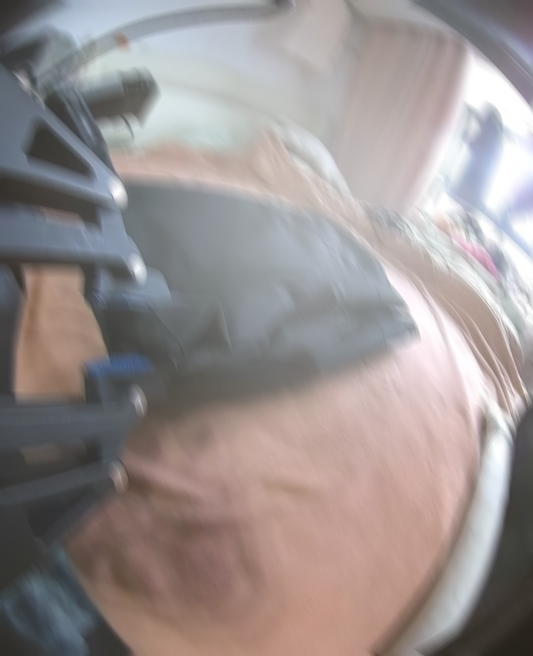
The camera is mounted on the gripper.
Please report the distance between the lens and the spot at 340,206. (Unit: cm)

Depth: 83.2 cm.

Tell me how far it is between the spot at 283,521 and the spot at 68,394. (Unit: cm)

Somewhere around 13.1 cm.

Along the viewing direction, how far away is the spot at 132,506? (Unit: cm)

The depth is 8.2 cm.

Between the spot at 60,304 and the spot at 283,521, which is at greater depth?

The spot at 60,304 is further.

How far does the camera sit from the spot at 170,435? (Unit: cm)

Roughly 11.6 cm from the viewpoint.

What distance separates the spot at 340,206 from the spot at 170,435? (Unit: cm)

About 96.3 cm, straight-line.

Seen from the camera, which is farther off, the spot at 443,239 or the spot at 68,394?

The spot at 443,239 is further away.

